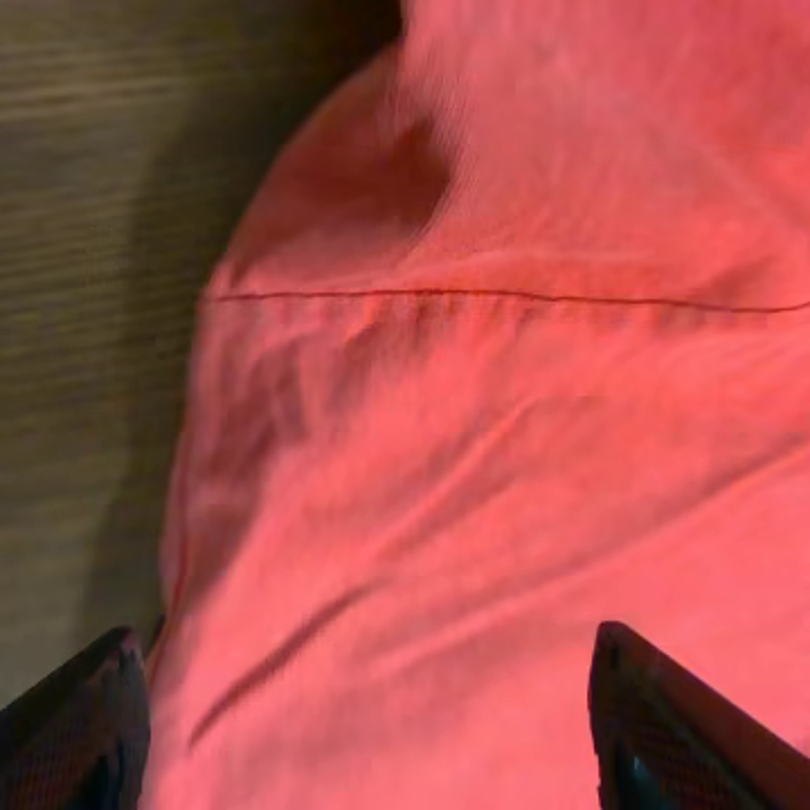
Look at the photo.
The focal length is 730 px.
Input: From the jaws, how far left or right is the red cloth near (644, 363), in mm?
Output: 62 mm to the right
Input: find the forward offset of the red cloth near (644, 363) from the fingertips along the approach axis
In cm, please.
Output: ~8.3 cm
